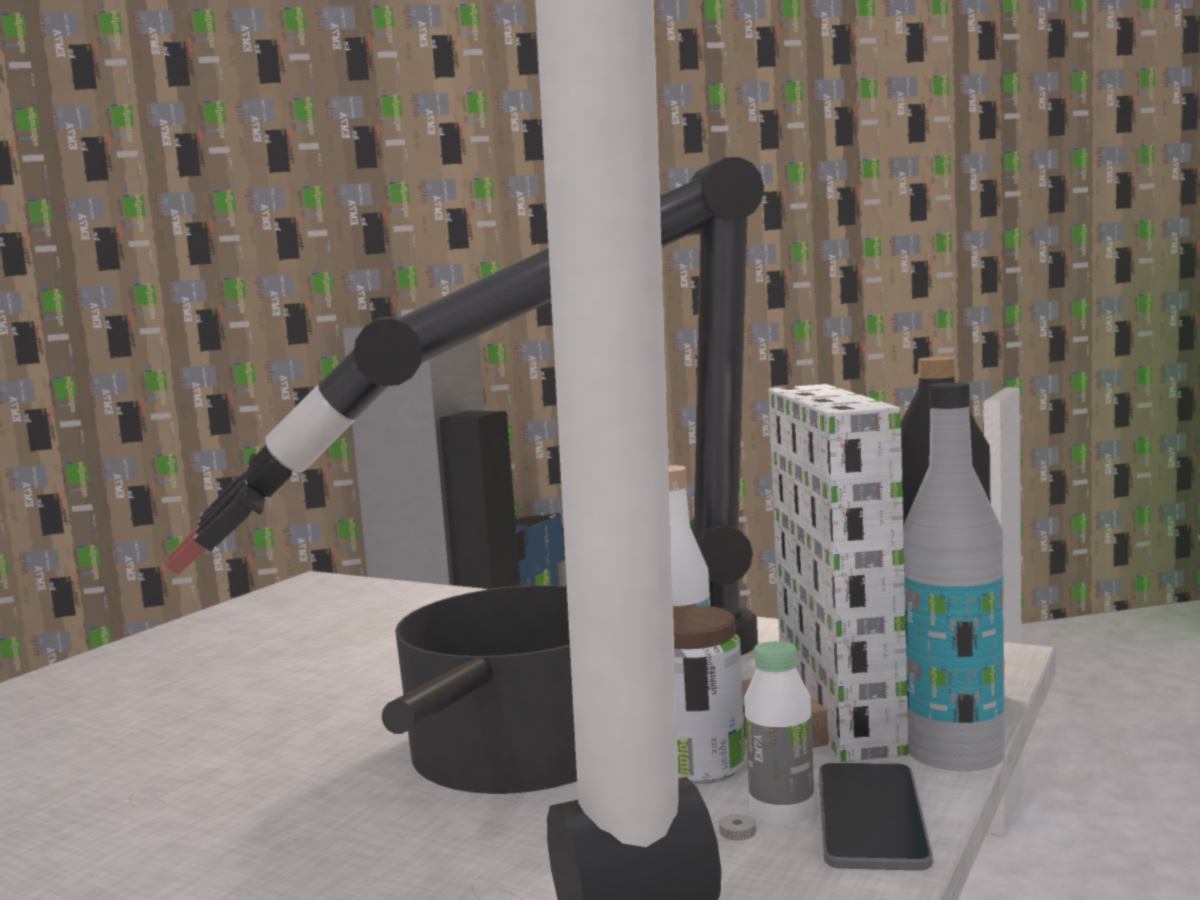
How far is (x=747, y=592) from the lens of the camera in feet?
11.489

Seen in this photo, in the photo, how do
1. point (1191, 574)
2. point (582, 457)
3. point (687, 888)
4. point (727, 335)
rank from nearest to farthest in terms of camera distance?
1. point (582, 457)
2. point (687, 888)
3. point (727, 335)
4. point (1191, 574)

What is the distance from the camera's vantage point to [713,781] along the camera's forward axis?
879 mm

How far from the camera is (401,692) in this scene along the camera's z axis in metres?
1.123

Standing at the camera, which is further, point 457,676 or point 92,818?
point 92,818

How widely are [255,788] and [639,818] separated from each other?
1.663 ft

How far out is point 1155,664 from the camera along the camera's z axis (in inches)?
129.00

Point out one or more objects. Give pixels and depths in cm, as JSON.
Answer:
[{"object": "gear", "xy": [737, 827], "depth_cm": 79.3}]

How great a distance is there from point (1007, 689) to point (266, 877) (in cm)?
66.4

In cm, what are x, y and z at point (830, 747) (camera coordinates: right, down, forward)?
(19.3, 24.9, 93.1)

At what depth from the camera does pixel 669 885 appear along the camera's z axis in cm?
53.8

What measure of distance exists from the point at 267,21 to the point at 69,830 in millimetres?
2623

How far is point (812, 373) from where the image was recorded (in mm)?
3442

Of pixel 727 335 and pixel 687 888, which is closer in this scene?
pixel 687 888

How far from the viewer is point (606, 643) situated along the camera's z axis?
51.6cm

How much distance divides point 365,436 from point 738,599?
6.564 ft

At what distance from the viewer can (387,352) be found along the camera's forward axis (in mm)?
1006

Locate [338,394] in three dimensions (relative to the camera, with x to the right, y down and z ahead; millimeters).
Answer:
(-241, -51, 1024)
